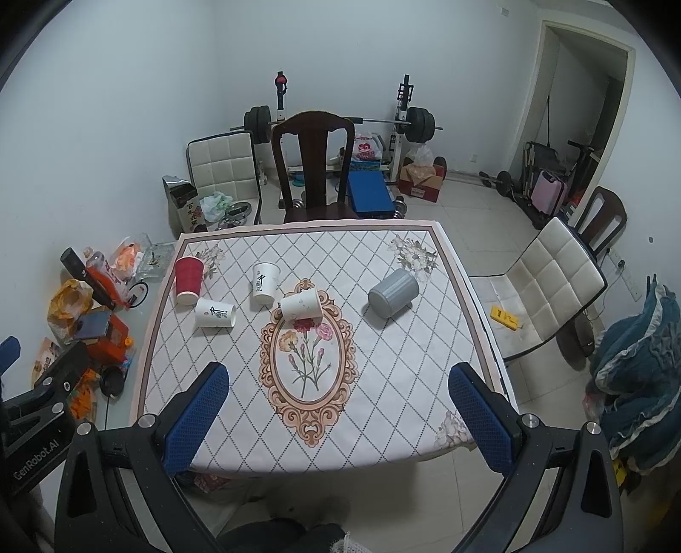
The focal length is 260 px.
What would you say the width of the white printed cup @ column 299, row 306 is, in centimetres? about 5.9 centimetres
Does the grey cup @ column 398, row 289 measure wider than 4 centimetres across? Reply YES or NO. YES
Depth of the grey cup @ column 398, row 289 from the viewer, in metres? about 0.591 metres
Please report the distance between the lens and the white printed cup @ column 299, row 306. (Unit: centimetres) about 58.1 centimetres
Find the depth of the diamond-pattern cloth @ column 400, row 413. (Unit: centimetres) about 49.1 centimetres
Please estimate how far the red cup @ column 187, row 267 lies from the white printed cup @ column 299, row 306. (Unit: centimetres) about 33.5 centimetres
